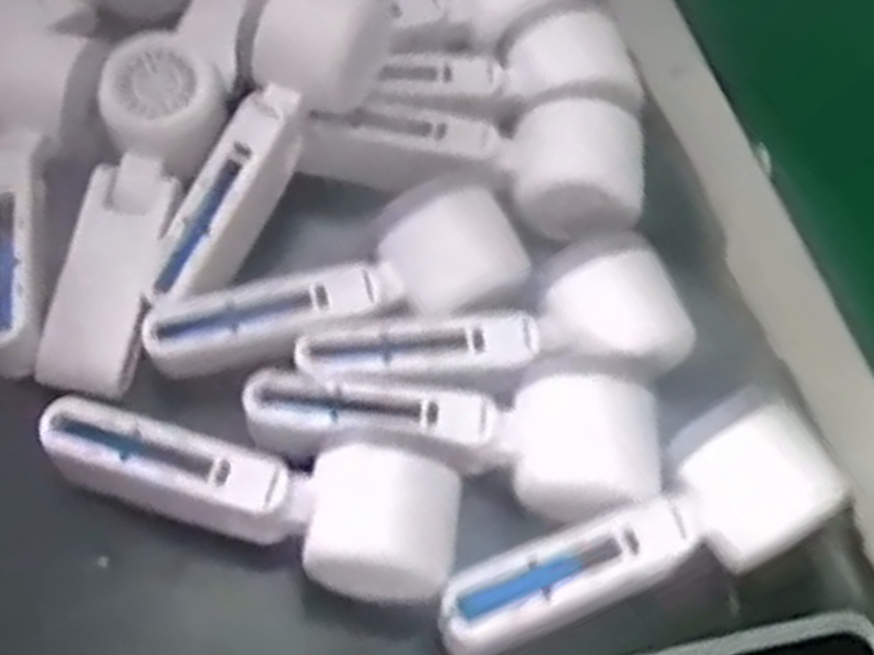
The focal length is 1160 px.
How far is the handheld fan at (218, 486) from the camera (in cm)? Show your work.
Endpoints: (41, 446), (457, 516)
Real size ≈ 16.7 cm
Apparent size = sqrt((457 - 41)^2 + (516 - 446)^2) = 422 px
Distance from the camera = focal length * real size / apparent size = 1160 * 16.7 / 422 = 45.9 cm
